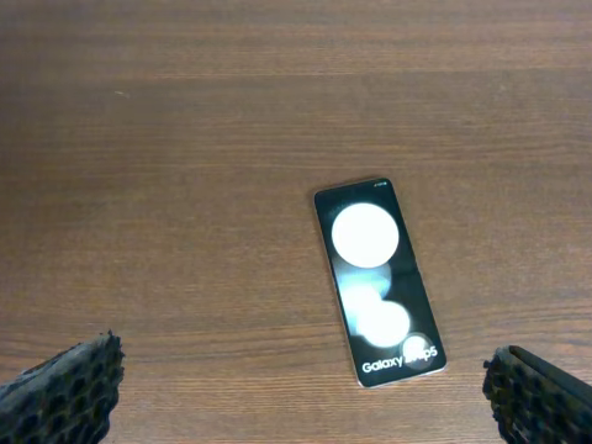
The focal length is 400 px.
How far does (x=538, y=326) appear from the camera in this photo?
0.313 metres

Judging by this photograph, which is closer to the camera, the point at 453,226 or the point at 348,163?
the point at 453,226

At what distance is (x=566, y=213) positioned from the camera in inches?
13.44

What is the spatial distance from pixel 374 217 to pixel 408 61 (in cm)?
17.6

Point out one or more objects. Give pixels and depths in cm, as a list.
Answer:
- phone [378,283]: 32.2 cm

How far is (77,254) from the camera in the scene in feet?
1.145

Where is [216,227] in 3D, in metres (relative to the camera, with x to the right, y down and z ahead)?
(-0.069, 0.005, 0.351)

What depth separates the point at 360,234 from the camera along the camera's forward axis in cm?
33.6

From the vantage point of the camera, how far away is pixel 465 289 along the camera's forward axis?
32.5 cm

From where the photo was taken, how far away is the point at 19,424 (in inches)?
2.55

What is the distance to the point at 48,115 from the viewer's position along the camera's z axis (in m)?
0.396

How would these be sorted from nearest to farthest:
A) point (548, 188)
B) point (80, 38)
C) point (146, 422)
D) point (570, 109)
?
1. point (146, 422)
2. point (548, 188)
3. point (570, 109)
4. point (80, 38)

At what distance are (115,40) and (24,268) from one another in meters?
0.245

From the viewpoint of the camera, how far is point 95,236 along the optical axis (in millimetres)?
354

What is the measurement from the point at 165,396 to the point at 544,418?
291mm

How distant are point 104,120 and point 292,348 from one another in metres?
0.279

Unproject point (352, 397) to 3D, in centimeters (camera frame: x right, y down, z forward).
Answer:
(4.3, 13.4, 30.3)

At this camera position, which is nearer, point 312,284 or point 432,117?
point 312,284
